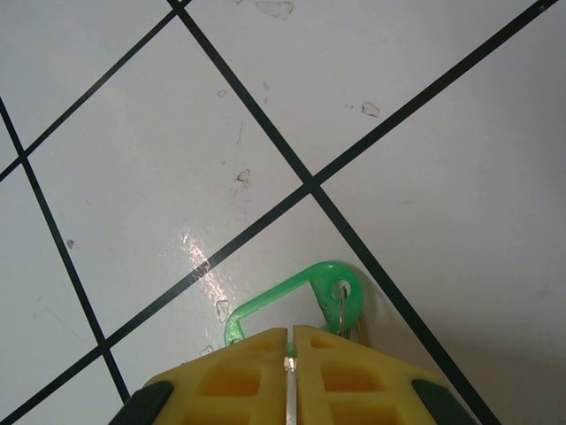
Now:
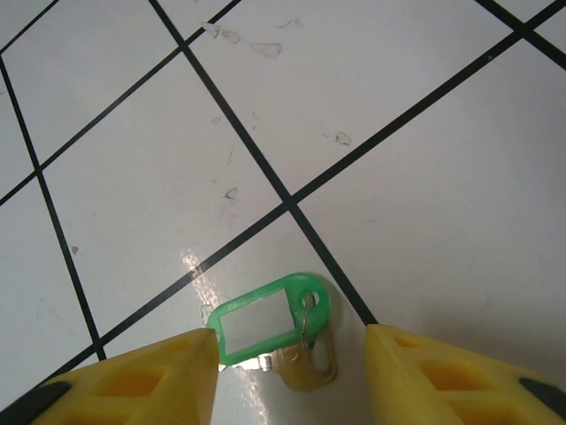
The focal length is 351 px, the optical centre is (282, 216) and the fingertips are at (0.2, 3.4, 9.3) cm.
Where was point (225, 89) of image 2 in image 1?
[230, 57]
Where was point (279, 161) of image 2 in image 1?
[297, 137]
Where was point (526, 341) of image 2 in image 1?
out of view
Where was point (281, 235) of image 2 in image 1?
[303, 220]
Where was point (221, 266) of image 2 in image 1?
[236, 258]
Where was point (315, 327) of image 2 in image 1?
[349, 322]
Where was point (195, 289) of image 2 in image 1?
[208, 284]
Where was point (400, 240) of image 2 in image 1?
[440, 222]
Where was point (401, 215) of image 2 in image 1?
[441, 194]
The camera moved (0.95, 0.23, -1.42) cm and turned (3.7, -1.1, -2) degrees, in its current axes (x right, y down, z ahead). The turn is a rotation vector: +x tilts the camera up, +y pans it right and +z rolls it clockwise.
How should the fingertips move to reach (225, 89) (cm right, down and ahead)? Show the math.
Same point in image 1: (230, 57)
Lens distortion: small
Without the rotation = (230, 57) rotated by (-3.7, 1.1, 2) degrees = (243, 82)
Shift in x = 243 - 225 = 18 px
Pixels from centre = 243 - 282 = -39 px
Depth = (focal length * move right - pixels from centre * move ahead) / shift = (351 * 0.95 - (-39) * (-1.42)) / 18 = (333.45 - 55.38) / 18 = 278.07 / 18 = 15.4 cm
Right of the camera = (x - centre x) * depth / focal length = (225 - 282) * 15.4 / 351 = -2.5 cm
Down from the camera = (y - centre y) * depth / focal length = (89 - 216) * 15.4 / 351 = -5.6 cm
From the fingertips = (right, down, depth) - fingertips = (-2.5, -5.6, 15.4) - (0.2, 3.4, 9.3) = (-2.7, -9.0, 6.1) cm
Between the fingers? no
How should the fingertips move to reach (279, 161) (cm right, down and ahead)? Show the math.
Same point in image 1: (297, 137)
Lens distortion: small
Without the rotation = (297, 137) rotated by (-3.7, 1.1, 2) degrees = (306, 161)
Shift in x = 306 - 279 = 27 px
Pixels from centre = 306 - 282 = 24 px
Depth = (focal length * move right - pixels from centre * move ahead) / shift = (351 * 0.95 - 24 * (-1.42)) / 27 = (333.45 - (-34.08)) / 27 = 367.53 / 27 = 13.6 cm
Right of the camera = (x - centre x) * depth / focal length = (279 - 282) * 13.6 / 351 = -0.1 cm
Down from the camera = (y - centre y) * depth / focal length = (161 - 216) * 13.6 / 351 = -2.1 cm
From the fingertips = (right, down, depth) - fingertips = (-0.1, -2.1, 13.6) - (0.2, 3.4, 9.3) = (-0.3, -5.5, 4.3) cm
Between the fingers? no
